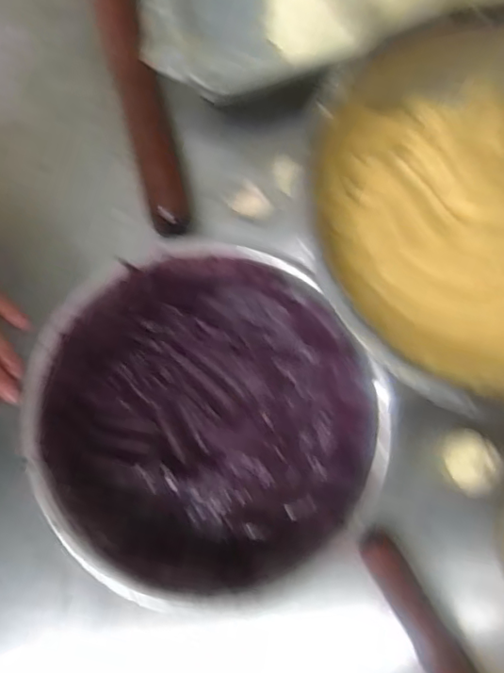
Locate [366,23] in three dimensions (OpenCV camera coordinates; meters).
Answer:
(0.099, -0.276, 0.521)

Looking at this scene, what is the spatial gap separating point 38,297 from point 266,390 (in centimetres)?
21.0

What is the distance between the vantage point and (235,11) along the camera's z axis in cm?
55.5

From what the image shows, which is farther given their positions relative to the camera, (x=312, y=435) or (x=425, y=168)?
(x=425, y=168)

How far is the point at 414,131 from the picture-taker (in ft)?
1.737

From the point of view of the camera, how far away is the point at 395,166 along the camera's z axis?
522 mm

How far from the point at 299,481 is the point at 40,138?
381 millimetres

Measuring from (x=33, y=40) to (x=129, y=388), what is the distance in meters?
0.352

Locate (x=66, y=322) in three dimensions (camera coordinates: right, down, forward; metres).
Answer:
(-0.133, -0.009, 0.405)

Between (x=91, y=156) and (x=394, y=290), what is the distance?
29.2 centimetres

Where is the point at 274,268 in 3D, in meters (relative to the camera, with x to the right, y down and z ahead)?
(0.015, -0.051, 0.435)

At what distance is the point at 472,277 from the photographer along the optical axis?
0.505m

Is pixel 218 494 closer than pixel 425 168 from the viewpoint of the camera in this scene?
Yes

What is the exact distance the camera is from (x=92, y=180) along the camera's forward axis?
0.513 metres

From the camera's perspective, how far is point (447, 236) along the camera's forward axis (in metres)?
0.514

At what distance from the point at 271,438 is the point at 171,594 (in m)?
0.138

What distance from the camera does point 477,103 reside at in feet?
1.739

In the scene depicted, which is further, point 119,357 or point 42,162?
point 42,162

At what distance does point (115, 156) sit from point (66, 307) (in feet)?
0.583

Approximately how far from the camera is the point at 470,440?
477 millimetres

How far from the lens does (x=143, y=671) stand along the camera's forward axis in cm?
46.7
